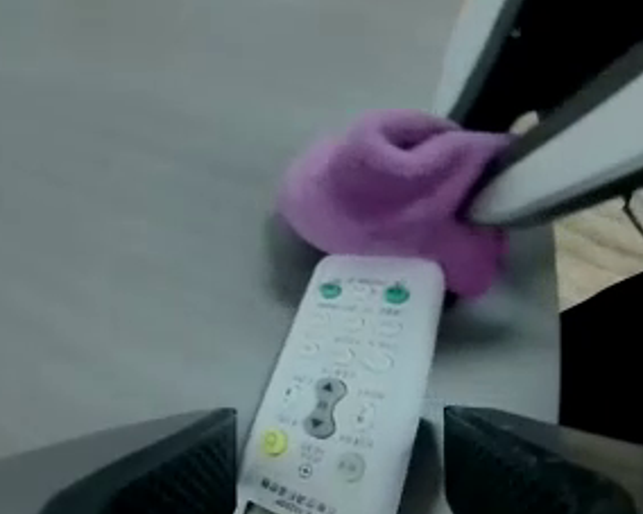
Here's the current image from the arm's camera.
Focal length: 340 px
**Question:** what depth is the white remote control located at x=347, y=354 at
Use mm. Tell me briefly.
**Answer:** 105mm from the camera.

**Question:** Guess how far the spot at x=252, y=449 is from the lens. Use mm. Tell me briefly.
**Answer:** The spot at x=252, y=449 sits about 101mm away.

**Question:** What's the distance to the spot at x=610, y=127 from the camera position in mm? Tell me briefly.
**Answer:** I'd estimate 76mm.

